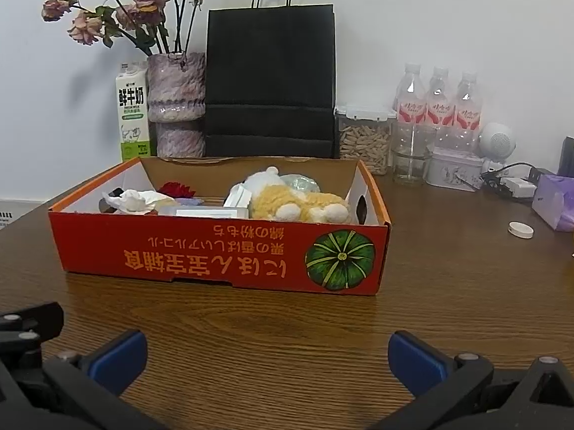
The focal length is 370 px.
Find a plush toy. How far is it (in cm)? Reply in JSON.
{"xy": [275, 201], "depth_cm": 35.5}
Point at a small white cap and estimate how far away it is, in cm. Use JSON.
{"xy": [521, 230], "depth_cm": 44.8}
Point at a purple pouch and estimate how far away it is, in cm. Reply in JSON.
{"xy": [560, 199], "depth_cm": 45.5}
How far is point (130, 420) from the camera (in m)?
0.060
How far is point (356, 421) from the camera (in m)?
0.207
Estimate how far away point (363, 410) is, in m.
0.215
